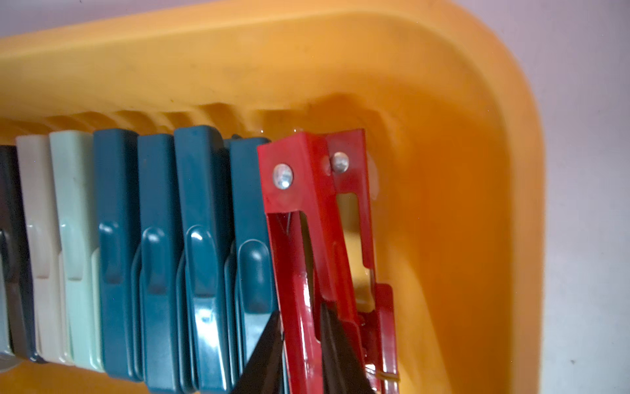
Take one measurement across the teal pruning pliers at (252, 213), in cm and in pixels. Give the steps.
Physical size ≈ 8.1 cm
Edges: (249, 138), (258, 339)
Size in pixels = sqrt((258 - 249)^2 + (339 - 138)^2) = 201 px
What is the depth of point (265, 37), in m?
0.073
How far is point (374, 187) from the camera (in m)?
0.127
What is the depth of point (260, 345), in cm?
7.6
